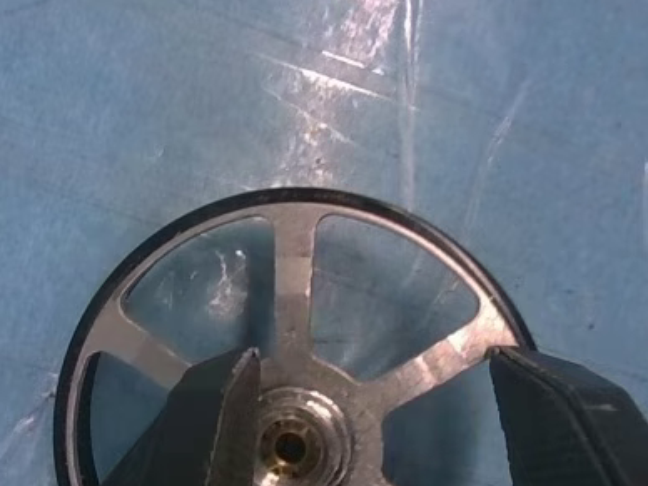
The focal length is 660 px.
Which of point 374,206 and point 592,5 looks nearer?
point 374,206

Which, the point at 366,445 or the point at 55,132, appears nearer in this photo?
the point at 366,445

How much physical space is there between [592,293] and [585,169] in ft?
0.098

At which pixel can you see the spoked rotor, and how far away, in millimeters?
(296,448), 104 millimeters

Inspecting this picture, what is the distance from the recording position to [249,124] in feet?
0.492

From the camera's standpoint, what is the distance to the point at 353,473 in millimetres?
101

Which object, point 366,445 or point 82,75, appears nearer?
point 366,445

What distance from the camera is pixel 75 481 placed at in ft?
0.386

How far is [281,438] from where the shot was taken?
10.5 centimetres

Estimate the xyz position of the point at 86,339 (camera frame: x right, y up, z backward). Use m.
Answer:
(-0.044, -0.018, -0.117)

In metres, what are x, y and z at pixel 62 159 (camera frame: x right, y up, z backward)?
(-0.057, 0.018, -0.142)

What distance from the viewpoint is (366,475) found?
0.101 metres

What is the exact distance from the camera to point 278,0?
155 mm

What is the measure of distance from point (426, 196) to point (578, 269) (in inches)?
1.62

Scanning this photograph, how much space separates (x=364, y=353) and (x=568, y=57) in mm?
89

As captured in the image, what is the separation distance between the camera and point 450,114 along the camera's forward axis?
0.158m

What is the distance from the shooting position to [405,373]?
106mm

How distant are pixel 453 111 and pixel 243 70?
0.163ft
